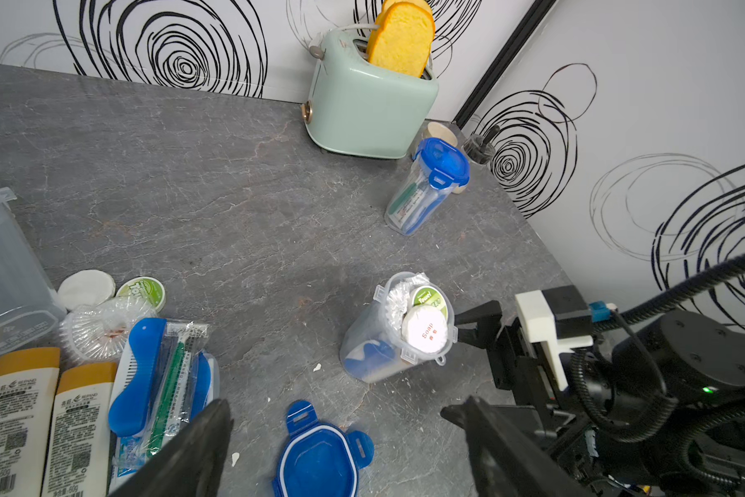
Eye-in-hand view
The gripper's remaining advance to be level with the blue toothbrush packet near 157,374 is one hundred twenty-four millimetres.
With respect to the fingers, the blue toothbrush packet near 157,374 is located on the left.
